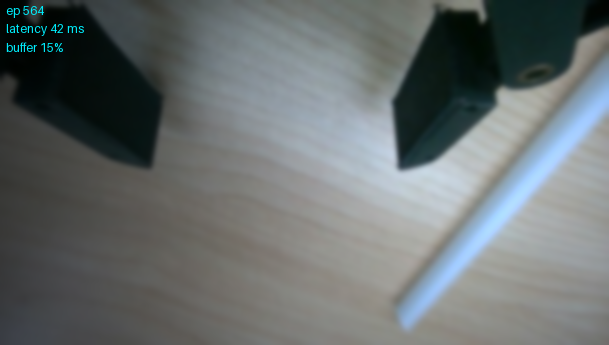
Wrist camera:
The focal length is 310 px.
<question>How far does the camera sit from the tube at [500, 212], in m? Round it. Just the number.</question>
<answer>0.13</answer>
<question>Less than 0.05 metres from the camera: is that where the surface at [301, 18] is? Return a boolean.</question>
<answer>false</answer>
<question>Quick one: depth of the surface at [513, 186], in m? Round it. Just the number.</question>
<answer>0.12</answer>
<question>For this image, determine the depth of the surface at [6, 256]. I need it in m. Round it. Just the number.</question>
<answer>0.13</answer>
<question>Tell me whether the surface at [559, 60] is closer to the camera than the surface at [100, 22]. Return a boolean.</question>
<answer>true</answer>
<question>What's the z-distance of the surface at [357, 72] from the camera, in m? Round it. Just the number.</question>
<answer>0.11</answer>
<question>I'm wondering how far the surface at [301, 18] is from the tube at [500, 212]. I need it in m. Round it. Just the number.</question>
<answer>0.11</answer>
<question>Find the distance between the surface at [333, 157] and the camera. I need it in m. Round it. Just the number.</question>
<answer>0.12</answer>
